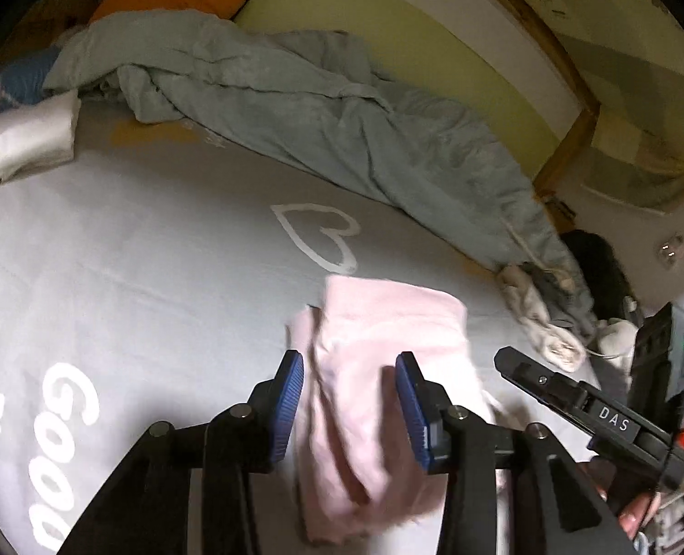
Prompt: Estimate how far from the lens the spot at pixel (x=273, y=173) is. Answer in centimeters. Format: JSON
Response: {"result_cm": 36.7}

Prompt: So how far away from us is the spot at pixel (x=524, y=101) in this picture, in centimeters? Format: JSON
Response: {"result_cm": 83.1}

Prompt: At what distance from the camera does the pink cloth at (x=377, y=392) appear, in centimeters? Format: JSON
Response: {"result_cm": 12.8}

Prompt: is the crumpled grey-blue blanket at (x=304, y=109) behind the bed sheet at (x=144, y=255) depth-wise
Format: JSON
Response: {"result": true}

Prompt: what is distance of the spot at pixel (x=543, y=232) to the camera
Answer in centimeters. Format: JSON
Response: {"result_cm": 60.8}

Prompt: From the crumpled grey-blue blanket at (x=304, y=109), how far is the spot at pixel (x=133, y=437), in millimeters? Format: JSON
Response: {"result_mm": 496}

